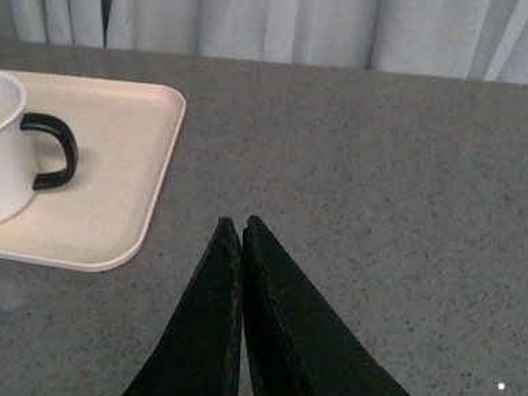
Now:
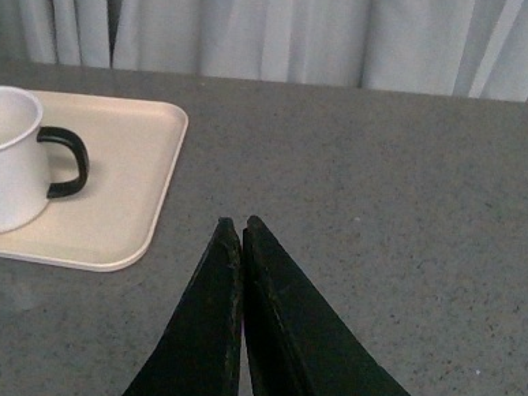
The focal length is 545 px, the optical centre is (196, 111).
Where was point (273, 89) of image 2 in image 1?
[277, 71]
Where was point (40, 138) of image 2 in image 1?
[23, 126]
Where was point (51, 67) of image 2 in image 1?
[41, 46]
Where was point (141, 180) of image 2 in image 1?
[135, 170]
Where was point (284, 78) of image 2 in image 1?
[288, 59]
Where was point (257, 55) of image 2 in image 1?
[259, 35]
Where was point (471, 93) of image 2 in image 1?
[487, 76]
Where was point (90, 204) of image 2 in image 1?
[80, 196]
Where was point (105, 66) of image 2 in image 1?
[98, 45]
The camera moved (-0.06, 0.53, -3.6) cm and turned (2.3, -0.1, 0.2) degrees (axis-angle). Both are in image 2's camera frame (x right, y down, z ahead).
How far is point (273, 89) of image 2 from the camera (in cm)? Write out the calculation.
In image 1: (277, 71)
Lens distortion: small
Without the rotation = (277, 71) rotated by (-2.3, 0.1, -0.2) degrees = (278, 93)
Shift in x = 278 - 273 = 5 px, too small to triangulate
Depth: about 63.9 cm
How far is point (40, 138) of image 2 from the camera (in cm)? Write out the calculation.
In image 1: (23, 126)
Lens distortion: small
Without the rotation = (23, 126) rotated by (-2.3, 0.1, -0.2) degrees = (24, 149)
Shift in x = 24 - 40 = -16 px
Pixels from centre = 24 - 196 = -172 px
Depth = (focal length * move right - pixels from centre * move ahead) / shift = (545 * (-0.06) - (-172) * (-3.6)) / (-16) = (-32.7 - 619.2) / (-16) = -651.9 / (-16) = 40.7 cm
